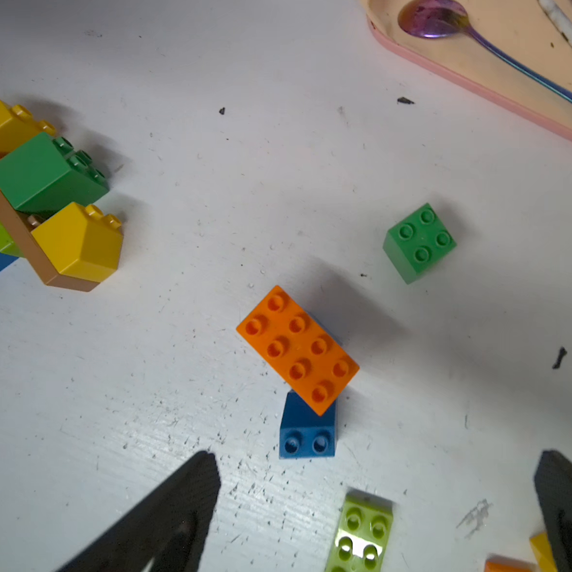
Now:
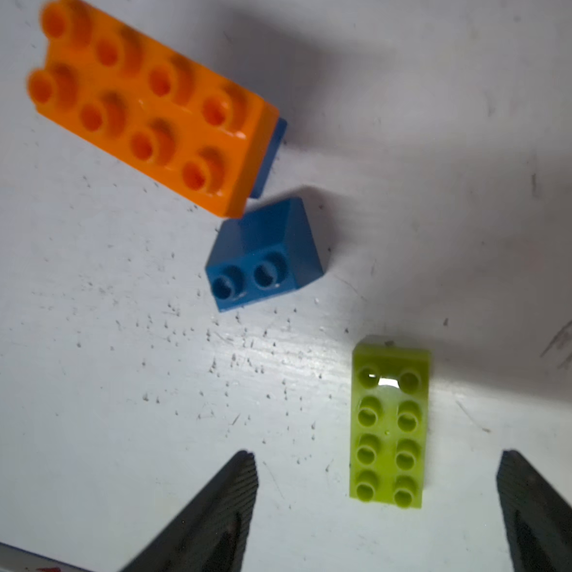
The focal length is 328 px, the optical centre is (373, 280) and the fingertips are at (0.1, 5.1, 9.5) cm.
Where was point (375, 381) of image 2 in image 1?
[355, 525]
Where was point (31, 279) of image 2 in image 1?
[109, 385]
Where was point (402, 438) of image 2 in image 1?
out of view
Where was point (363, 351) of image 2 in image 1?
[350, 501]
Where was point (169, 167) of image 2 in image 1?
[305, 385]
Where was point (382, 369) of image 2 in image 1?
[361, 516]
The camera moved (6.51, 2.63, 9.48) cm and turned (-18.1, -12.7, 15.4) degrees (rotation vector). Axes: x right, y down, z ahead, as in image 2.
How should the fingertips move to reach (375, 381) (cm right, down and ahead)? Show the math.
Match in image 1: (355, 525)
Lens distortion: small
Without the rotation = (355, 525) rotated by (18.1, 12.7, -15.4) degrees = (470, 384)
Parallax in x = 470 - 375 = 95 px
Pixels from centre = 470 - 373 = 97 px
Depth = (focal length * move right - pixels from centre * move ahead) / parallax = (328 * 6.51 - 97 * 9.48) / 95 = (2135.28 - 919.56) / 95 = 1215.72 / 95 = 12.8 cm
Right of the camera ~ 0.1 cm
Down from the camera ~ 3.7 cm
Offset = (right, down, depth) - fingertips = (0.1, 3.7, 12.8) - (0.1, 5.1, 9.5) = (0.0, -1.4, 3.3) cm
Between the fingers? no
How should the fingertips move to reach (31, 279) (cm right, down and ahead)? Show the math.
Match in image 1: (109, 385)
Lens distortion: small
Without the rotation = (109, 385) rotated by (18.1, 12.7, -15.4) degrees = (241, 318)
Parallax in x = 241 - 31 = 210 px
Pixels from centre = 241 - 373 = -132 px
Depth = (focal length * move right - pixels from centre * move ahead) / parallax = (328 * 6.51 - (-132) * 9.48) / 210 = (2135.28 - (-1251.36)) / 210 = 3386.64 / 210 = 16.1 cm
Right of the camera = (x - centre x) * depth / focal length = (31 - 373) * 16.1 / 328 = -16.8 cm
Down from the camera = (y - centre y) * depth / focal length = (279 - 280) * 16.1 / 328 = 0.0 cm
Offset = (right, down, depth) - fingertips = (-16.8, 0.0, 16.1) - (0.1, 5.1, 9.5) = (-16.9, -5.1, 6.6) cm
Between the fingers? no
